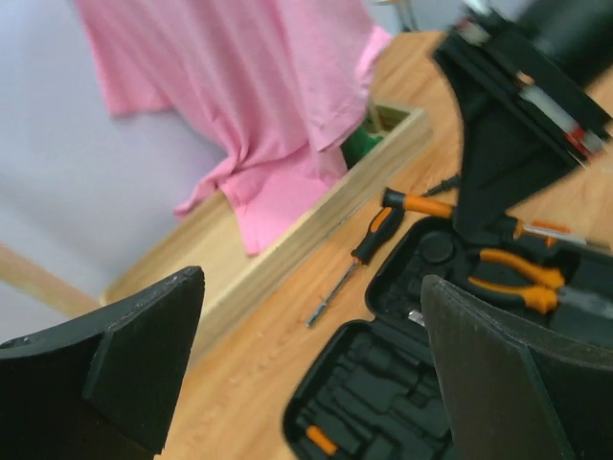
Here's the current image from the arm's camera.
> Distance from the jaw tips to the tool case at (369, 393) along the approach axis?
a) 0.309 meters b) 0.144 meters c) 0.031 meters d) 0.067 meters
c
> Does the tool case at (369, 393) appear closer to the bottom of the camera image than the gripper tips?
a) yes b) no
a
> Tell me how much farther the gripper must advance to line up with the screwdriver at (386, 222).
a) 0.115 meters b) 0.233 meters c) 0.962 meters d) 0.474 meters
b
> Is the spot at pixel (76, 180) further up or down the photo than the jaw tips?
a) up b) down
a
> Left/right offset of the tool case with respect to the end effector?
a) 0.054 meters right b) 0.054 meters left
a
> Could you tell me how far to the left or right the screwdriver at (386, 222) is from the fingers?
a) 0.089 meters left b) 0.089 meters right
b
